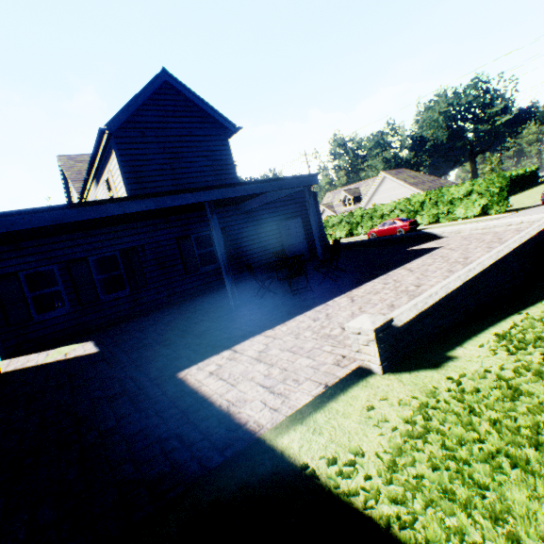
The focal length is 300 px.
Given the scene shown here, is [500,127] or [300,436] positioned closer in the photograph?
[300,436]

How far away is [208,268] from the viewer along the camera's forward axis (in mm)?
13388

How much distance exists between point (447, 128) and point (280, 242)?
85488 millimetres

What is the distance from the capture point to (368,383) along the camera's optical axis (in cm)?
376

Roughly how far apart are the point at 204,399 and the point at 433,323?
3.59 metres

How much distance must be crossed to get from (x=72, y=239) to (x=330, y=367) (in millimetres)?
10299

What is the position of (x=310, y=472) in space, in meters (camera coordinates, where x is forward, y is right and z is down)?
(2.47, 0.31, 1.62)

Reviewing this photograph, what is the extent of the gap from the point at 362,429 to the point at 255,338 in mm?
3067

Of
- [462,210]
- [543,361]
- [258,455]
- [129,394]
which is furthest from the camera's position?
[462,210]

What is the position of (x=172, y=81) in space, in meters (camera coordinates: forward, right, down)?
(12.10, -4.10, -7.81)

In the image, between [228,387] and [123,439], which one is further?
[228,387]

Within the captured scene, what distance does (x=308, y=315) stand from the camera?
21.3 ft

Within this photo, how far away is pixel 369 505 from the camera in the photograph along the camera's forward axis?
2.15m

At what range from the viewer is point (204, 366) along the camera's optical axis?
16.6 ft

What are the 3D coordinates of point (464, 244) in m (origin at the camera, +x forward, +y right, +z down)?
(10.01, 6.24, -0.90)

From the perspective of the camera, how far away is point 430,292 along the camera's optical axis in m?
5.01

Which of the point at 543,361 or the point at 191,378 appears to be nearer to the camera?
the point at 543,361

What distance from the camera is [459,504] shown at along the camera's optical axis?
2039mm

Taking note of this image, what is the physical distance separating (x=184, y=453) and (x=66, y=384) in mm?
4186

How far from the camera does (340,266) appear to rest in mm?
11514

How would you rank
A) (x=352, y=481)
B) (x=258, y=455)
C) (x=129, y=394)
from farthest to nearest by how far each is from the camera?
(x=129, y=394)
(x=258, y=455)
(x=352, y=481)

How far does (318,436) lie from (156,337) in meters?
5.70

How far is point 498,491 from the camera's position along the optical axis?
6.77 ft
